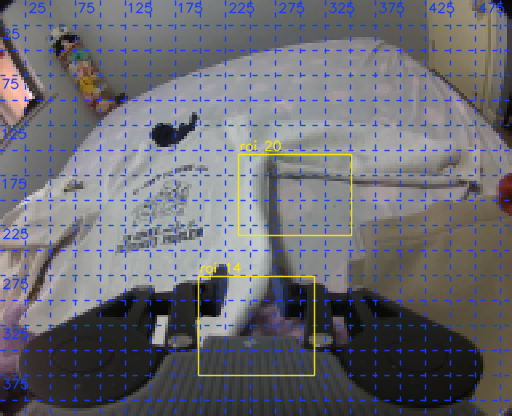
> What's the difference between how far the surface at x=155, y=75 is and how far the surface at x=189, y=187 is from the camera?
135.3 cm.
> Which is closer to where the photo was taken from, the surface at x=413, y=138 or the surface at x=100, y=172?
The surface at x=413, y=138.
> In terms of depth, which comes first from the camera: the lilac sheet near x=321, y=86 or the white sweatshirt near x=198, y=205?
The white sweatshirt.
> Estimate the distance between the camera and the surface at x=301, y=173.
41.7 cm.
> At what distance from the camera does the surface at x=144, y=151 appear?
62.0 cm.
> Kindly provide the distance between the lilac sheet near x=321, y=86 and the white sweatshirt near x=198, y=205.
50.8 cm.
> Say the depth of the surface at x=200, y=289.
9.2 cm.
